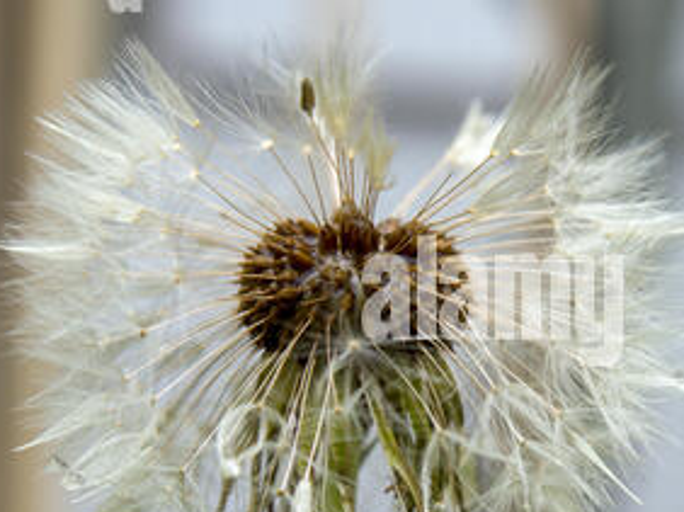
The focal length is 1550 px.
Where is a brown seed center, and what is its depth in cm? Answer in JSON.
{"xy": [321, 277], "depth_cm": 9.7}
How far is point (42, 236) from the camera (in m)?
0.102
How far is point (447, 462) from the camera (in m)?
0.099
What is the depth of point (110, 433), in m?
0.100
